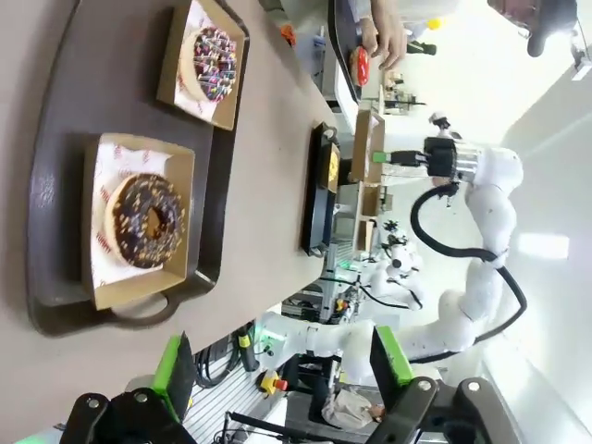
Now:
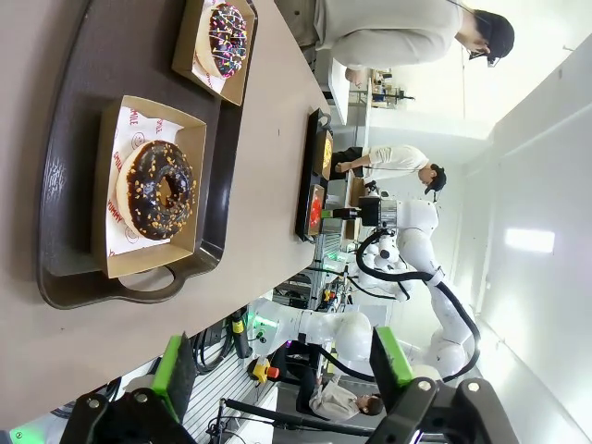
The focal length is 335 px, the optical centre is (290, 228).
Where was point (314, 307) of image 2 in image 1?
[327, 317]
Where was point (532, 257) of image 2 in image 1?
[546, 264]
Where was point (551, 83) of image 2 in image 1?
[562, 86]
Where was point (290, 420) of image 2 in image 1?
[295, 434]
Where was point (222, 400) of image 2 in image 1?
[227, 413]
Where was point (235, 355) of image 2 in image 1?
[242, 369]
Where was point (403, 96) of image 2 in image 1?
[415, 102]
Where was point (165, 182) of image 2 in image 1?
[152, 213]
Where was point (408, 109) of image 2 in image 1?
[420, 115]
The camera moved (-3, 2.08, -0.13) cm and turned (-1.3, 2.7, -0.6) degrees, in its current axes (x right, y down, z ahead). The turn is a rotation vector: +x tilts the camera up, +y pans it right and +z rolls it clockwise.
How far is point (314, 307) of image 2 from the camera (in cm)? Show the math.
In image 1: (327, 317)
Lens distortion: small
With the camera's turn undone = (327, 317) rotated by (1.3, -2.7, 0.6) degrees = (310, 309)
Disparity in x = 310 − 314 = -4 px, too small to triangulate
Estimated depth ≈ 277.8 cm
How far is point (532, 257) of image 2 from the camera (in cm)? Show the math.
In image 1: (546, 264)
Lens distortion: too large to triangulate
Estimated depth ≈ 251.5 cm
